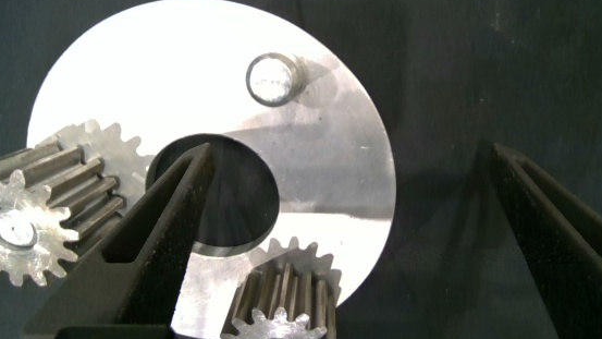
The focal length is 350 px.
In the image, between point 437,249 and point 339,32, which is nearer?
point 339,32

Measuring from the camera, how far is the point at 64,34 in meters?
0.13

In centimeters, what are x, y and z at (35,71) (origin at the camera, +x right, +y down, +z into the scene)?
(-9.7, -3.6, 13.3)

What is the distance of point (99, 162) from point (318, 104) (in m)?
0.08

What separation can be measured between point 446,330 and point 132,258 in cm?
14.1

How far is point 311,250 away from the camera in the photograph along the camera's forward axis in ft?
0.46

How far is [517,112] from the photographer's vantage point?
4.97 inches

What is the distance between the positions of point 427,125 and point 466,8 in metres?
0.04

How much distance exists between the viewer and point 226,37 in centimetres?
11.6

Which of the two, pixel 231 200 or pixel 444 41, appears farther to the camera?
pixel 231 200

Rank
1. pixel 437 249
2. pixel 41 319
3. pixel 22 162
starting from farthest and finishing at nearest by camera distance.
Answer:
pixel 437 249, pixel 22 162, pixel 41 319

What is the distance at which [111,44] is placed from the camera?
0.396ft

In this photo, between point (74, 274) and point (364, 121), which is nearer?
point (74, 274)

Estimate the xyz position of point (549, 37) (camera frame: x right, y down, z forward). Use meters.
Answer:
(0.086, -0.046, 0.118)

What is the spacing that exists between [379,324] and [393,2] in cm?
13.4

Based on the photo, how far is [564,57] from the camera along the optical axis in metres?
0.12

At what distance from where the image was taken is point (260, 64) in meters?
0.12

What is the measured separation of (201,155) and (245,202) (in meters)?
0.03

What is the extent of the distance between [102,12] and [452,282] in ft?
0.56

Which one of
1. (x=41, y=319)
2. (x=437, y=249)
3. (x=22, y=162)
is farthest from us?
(x=437, y=249)

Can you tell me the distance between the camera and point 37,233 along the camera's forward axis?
0.384 feet

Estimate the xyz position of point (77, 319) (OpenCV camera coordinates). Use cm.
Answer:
(-4.1, 2.8, 6.7)

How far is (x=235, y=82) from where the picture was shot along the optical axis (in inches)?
4.71
